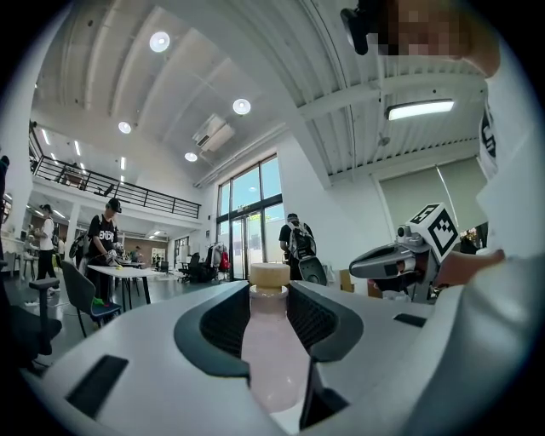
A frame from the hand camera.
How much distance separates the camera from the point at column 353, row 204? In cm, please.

243.2cm

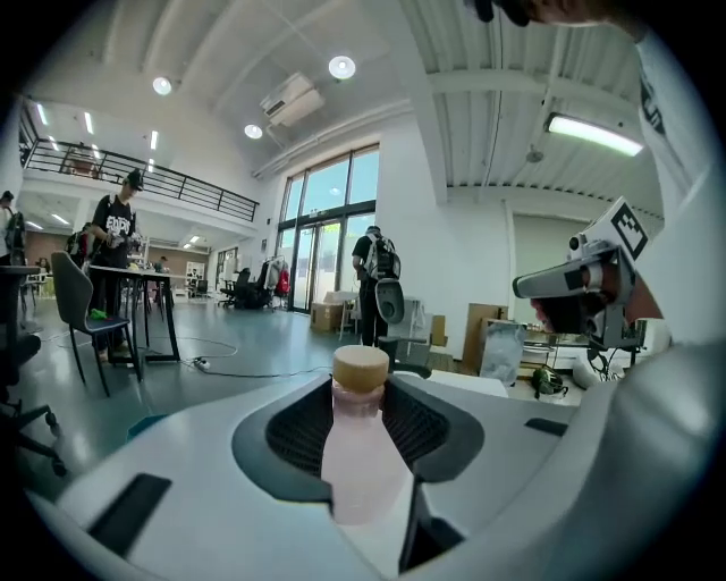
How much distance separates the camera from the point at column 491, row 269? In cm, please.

215.7cm

